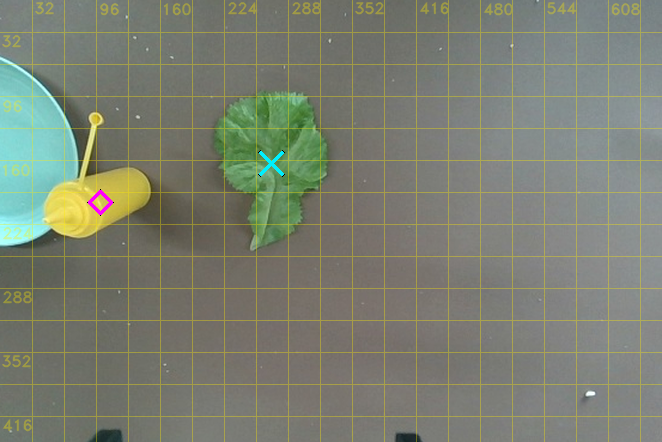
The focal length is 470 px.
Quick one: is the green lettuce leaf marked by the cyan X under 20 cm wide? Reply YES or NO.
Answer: YES
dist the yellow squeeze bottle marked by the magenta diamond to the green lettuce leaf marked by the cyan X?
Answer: The distance from the yellow squeeze bottle marked by the magenta diamond to the green lettuce leaf marked by the cyan X is 18.8 cm.
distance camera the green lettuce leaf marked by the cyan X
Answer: The green lettuce leaf marked by the cyan X has a depth from the camera of 49.7 cm.
